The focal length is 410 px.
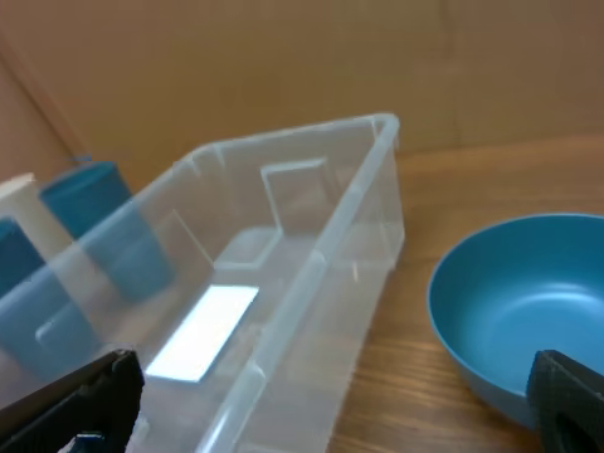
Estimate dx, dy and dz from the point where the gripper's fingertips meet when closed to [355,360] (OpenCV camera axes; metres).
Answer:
(0.039, 0.077, 0.242)

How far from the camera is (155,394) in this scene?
0.388m

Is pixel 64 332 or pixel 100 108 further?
pixel 100 108

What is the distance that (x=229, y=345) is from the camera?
0.407 meters

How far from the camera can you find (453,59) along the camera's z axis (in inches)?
21.36

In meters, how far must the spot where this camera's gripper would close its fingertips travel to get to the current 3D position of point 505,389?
0.163

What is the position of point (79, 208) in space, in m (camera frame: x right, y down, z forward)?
(-0.278, -0.023, 0.530)

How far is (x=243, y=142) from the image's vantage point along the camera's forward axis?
1.686 ft

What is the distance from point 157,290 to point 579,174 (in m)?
0.497

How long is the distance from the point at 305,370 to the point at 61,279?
0.252 meters

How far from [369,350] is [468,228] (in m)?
0.187

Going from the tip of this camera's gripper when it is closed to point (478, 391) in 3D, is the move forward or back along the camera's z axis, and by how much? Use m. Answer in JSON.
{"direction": "forward", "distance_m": 0.145}

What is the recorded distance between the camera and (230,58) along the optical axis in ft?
2.267

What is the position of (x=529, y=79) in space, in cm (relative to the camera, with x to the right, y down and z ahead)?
(30.1, -19.4, 51.6)

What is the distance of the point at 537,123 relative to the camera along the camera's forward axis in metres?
0.540

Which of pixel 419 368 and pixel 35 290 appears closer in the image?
pixel 419 368

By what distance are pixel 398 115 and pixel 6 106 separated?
32.36 inches

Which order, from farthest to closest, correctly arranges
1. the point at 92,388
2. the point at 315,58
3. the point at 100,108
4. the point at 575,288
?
the point at 100,108 → the point at 315,58 → the point at 575,288 → the point at 92,388

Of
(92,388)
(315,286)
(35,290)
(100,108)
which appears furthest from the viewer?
(100,108)

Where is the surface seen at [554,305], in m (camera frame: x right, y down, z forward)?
(0.200, 0.062, 0.309)

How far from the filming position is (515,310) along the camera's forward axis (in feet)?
1.047

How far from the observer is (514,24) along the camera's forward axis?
0.488 m

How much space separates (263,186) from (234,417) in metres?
0.380

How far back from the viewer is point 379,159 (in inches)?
13.42

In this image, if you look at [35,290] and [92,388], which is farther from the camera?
[35,290]

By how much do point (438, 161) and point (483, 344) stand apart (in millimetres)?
348

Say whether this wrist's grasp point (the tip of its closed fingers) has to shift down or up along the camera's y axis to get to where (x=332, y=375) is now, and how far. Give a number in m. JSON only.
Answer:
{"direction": "down", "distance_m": 0.073}
